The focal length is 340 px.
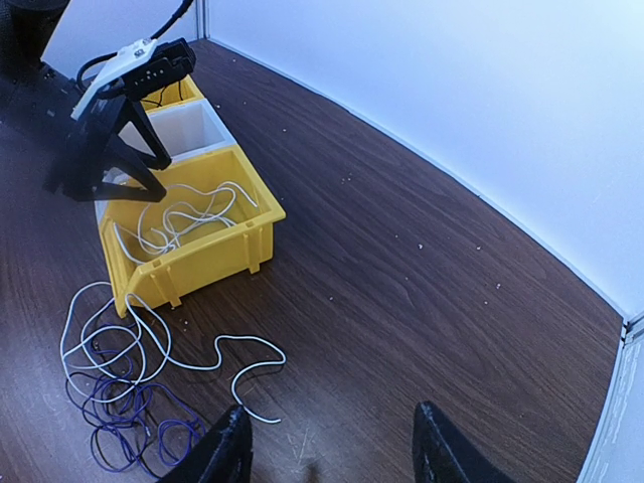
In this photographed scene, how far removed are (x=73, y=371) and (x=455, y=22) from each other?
2.063 feet

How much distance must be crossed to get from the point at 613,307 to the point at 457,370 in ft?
1.051

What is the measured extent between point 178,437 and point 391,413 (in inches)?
7.53

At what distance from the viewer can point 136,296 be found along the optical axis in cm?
26.2

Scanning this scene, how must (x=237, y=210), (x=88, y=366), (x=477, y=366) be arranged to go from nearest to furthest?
(x=88, y=366) → (x=477, y=366) → (x=237, y=210)

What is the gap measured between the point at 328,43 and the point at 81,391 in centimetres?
65.0

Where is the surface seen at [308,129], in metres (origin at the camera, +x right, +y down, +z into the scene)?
(-0.030, -0.177, 0.533)

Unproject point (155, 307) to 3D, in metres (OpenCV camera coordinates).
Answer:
(-0.169, 0.067, 0.304)

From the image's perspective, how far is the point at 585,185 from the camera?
1.252 ft

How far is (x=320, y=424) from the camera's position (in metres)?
0.268

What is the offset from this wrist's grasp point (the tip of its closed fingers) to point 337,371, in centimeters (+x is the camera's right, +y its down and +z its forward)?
(0.8, 6.8, 20.9)

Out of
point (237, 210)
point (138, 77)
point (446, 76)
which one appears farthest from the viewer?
point (446, 76)

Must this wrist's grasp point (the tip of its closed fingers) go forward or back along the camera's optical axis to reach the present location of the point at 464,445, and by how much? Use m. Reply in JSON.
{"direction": "back", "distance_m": 0.027}

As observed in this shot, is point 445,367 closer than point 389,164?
Yes

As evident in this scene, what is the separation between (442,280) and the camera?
38.2 cm

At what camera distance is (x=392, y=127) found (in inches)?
22.87

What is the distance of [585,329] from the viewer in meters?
0.361

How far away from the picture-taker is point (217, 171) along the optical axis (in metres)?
0.363

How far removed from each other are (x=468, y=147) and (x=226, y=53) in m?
0.585

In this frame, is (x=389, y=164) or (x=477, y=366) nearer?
(x=477, y=366)

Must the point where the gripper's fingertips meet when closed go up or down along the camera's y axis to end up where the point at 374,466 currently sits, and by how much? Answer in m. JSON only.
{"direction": "down", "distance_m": 0.141}

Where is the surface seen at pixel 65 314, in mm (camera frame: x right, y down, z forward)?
(-278, 80, 284)

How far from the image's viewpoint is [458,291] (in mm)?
376

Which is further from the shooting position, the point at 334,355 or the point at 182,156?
the point at 182,156

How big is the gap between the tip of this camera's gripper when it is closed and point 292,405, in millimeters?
207

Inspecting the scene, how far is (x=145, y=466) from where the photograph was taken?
0.217 metres
